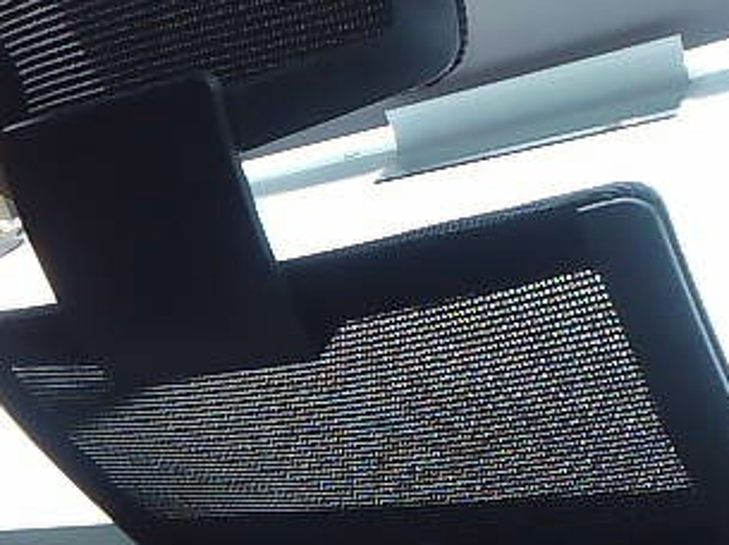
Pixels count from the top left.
nearer item, point (345, 103) vs point (467, 450)	point (345, 103)
closest between point (689, 493) and point (484, 180)	point (689, 493)
distance from camera to point (154, 295) (meters)	0.516
point (605, 467) distance to camera (meters)	0.548
